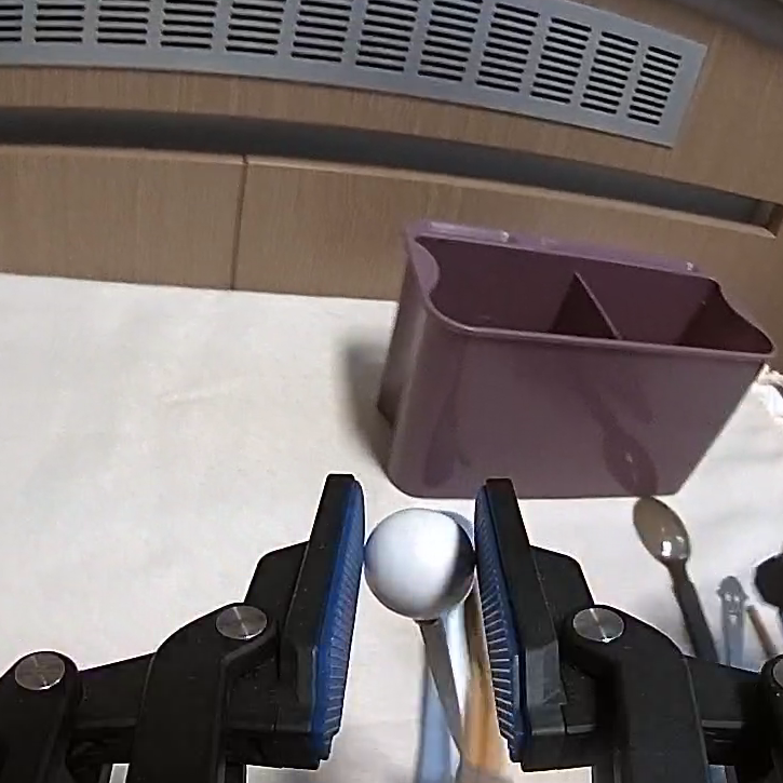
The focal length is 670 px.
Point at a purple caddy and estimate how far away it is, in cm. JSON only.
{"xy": [564, 390], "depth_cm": 28.7}
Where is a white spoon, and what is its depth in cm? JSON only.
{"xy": [418, 559], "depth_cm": 11.9}
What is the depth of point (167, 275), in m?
0.409
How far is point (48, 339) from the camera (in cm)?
33.9
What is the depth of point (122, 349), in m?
0.352
